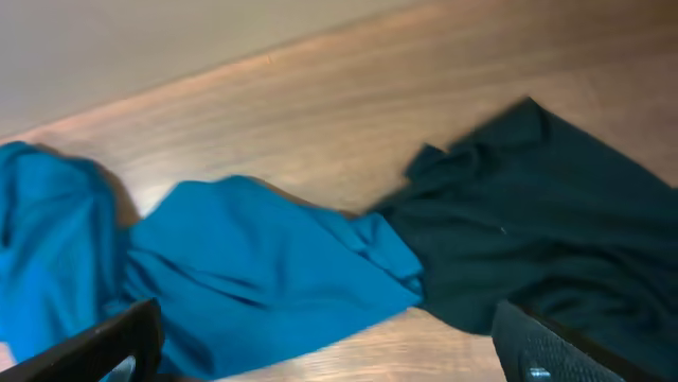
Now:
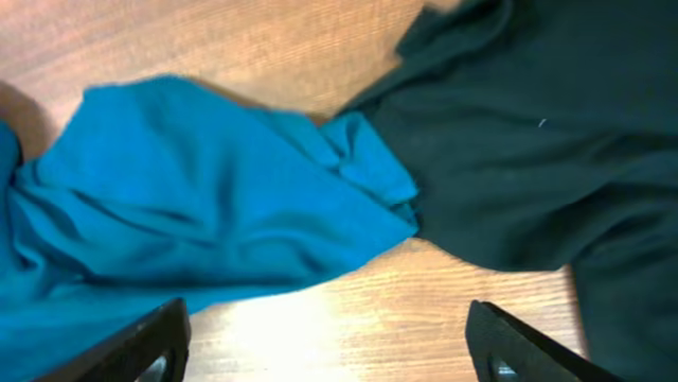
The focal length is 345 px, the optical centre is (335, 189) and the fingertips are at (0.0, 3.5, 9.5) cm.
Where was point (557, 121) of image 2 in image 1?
[512, 230]
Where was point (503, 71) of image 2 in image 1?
[476, 195]
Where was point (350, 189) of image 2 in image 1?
[372, 267]
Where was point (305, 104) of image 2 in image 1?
[339, 204]
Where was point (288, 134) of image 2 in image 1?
[328, 226]
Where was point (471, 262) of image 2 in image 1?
[457, 327]
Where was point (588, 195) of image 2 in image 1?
[534, 283]
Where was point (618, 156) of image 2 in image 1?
[551, 256]
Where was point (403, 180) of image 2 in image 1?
[412, 262]
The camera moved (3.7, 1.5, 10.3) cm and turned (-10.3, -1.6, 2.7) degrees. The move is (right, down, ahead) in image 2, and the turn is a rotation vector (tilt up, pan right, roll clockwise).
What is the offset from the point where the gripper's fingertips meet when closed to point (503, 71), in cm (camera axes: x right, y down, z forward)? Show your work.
In image 1: (476, 195)
Lens distortion: small
With the camera's turn undone = (476, 195) rotated by (10.3, 1.6, -2.7) degrees = (488, 125)
Disparity in y = 125 - 71 = 54 px
Pixels from centre = 125 - 189 = -64 px
Depth = (focal length * move down - pixels from centre * move ahead) / disparity = (345 * 1.5 - (-64) * 10.3) / 54 = (517.5 - (-659.2)) / 54 = 1176.7 / 54 = 21.8 cm
Right of the camera ≈ 10.8 cm
Down from the camera ≈ -7.6 cm
From the fingertips = (right, down, depth) - fingertips = (10.8, -7.6, 21.8) - (0.0, 3.5, 9.5) = (10.8, -11.1, 12.3) cm
Would the fingertips close on that exact spot? no
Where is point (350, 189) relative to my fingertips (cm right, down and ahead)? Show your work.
In image 1: (372, 267)
Lens distortion: small
With the camera's turn undone = (372, 267) rotated by (10.3, 1.6, -2.7) degrees = (383, 202)
Disparity in x = 383 - 350 = 33 px
Pixels from centre = 383 - 335 = 48 px
Depth = (focal length * move right - pixels from centre * move ahead) / disparity = (345 * 3.7 - 48 * 10.3) / 33 = (1276.5 - 494.4) / 33 = 782.1 / 33 = 23.7 cm
Right of the camera = (x - centre x) * depth / focal length = (350 - 335) * 23.7 / 345 = 1.0 cm
Down from the camera = (y - centre y) * depth / focal length = (189 - 189) * 23.7 / 345 = 0.0 cm
From the fingertips = (right, down, depth) - fingertips = (1.0, 0.0, 23.7) - (0.0, 3.5, 9.5) = (1.0, -3.5, 14.2) cm
Would the fingertips close on that exact spot? no
